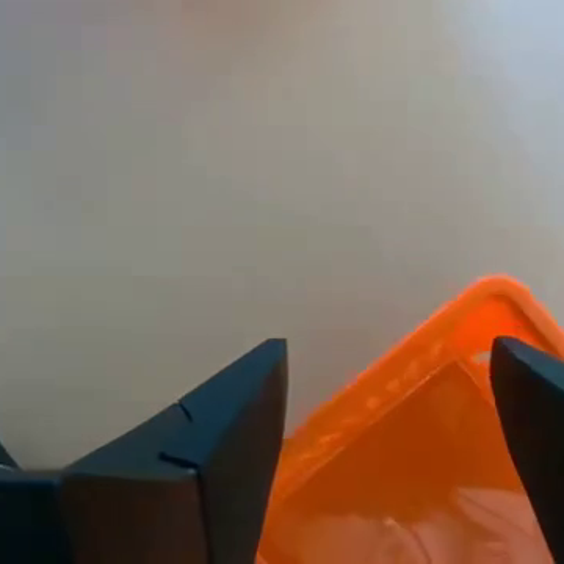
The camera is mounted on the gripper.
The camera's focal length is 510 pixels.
* **the orange basket at pixel (397, 492) fingertip range:** 0.082 metres
